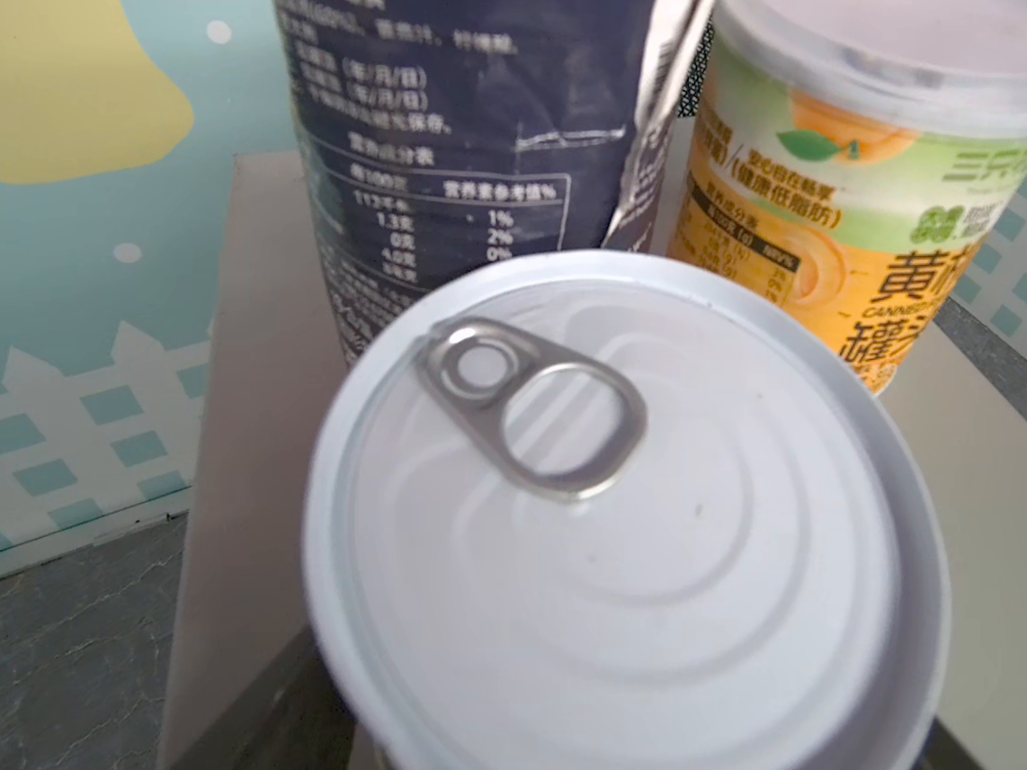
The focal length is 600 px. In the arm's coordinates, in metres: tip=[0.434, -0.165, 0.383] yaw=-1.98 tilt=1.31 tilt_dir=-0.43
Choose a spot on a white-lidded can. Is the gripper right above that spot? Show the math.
White-lidded can: pixel (629, 580)
Where the gripper would land: (573, 654)
Gap right in the image ≈ 0.003 m
Gap up in the image ≈ -0.005 m (as if seen from straight overhead; perspective puts the point's pixel above the landing spot)
Image right, in the arm's axes = (cos(yaw), sin(yaw)) = (cos(-1.98), sin(-1.98)) = (-0.398, -0.917)
Image up, in the arm's axes = (-sin(yaw), cos(yaw)) = (0.917, -0.398)
Move = gap right × image right + gap up × image up = 0.003 × (-0.398, -0.917) + (-0.005) × (0.917, -0.398) = (-0.006, -0.001) m
Goal = tip + move = (0.434, -0.165) + (-0.006, -0.001) = (0.428, -0.166) m
Length of the move = √((-0.006)² + (-0.001)²) = 0.006 m
Lined up (within 0.02 m)? 0.006 < 0.02, so yes
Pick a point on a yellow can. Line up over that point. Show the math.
Yellow can: pixel (899, 78)
Where the gripper would land: (573, 654)
Gap right in the image ≈ 0.054 m
Gap up in the image ≈ 0.068 m
Image right, in the arm's axes = (cos(yaw), sin(yaw)) = (cos(-1.98), sin(-1.98)) = (-0.398, -0.917)
Image up, in the arm's axes = (-sin(yaw), cos(yaw)) = (0.917, -0.398)
Move = gap right × image right + gap up × image up = 0.054 × (-0.398, -0.917) + 0.068 × (0.917, -0.398) = (0.041, -0.077) m
Goal = tip + move = (0.434, -0.165) + (0.041, -0.077) = (0.475, -0.242) m
Length of the move = √(0.041² + (-0.077)²) = 0.087 m
Lined up before the move (within 0.02 m)? 0.087 ≥ 0.02, so no
